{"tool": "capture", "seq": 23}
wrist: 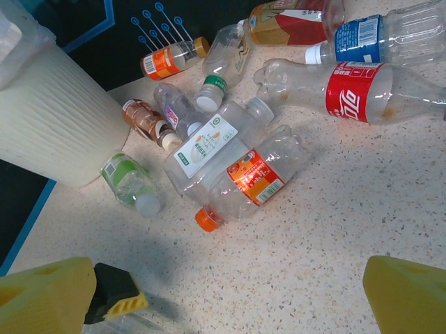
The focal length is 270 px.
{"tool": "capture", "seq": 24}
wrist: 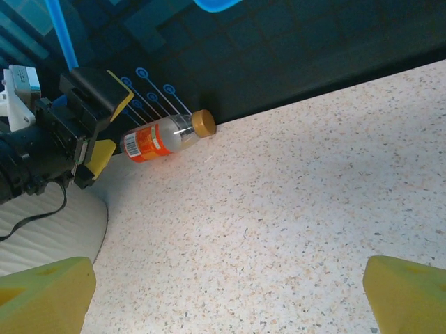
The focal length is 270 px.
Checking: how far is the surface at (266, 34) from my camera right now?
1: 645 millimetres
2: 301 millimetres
2: 301 millimetres
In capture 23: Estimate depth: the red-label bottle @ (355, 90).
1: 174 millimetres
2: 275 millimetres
2: 275 millimetres
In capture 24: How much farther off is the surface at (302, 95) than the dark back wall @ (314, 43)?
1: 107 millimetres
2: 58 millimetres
2: 58 millimetres
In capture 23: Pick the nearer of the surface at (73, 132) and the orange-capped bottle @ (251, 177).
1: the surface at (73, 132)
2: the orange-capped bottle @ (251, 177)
2: the orange-capped bottle @ (251, 177)
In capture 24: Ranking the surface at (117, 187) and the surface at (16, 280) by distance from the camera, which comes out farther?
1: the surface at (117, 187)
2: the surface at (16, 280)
1: the surface at (117, 187)
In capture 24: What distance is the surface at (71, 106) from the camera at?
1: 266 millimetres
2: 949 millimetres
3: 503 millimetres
1: 266 millimetres
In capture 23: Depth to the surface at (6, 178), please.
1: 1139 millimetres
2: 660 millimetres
2: 660 millimetres
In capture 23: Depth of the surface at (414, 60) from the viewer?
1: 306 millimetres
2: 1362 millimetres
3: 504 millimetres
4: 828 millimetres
1: 306 millimetres
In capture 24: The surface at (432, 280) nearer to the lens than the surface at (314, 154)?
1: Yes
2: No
1: Yes
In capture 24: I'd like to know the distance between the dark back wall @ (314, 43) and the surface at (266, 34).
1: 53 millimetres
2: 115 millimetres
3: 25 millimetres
1: 53 millimetres
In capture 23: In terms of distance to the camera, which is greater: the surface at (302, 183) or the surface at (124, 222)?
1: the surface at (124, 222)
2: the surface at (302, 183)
1: the surface at (124, 222)
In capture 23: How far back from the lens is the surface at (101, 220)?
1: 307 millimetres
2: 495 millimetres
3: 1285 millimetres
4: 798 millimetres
2: 495 millimetres
